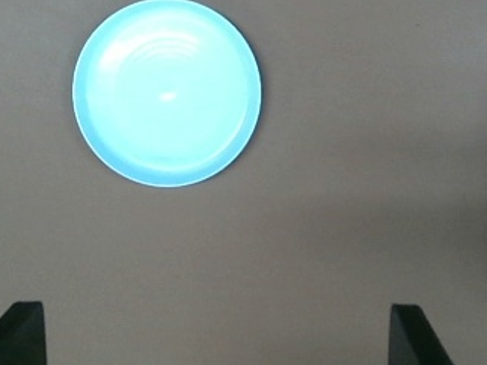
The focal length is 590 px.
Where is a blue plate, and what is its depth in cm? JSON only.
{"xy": [166, 91], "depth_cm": 58.5}
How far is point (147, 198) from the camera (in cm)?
59.7
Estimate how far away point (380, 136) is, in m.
0.59
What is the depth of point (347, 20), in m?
0.59
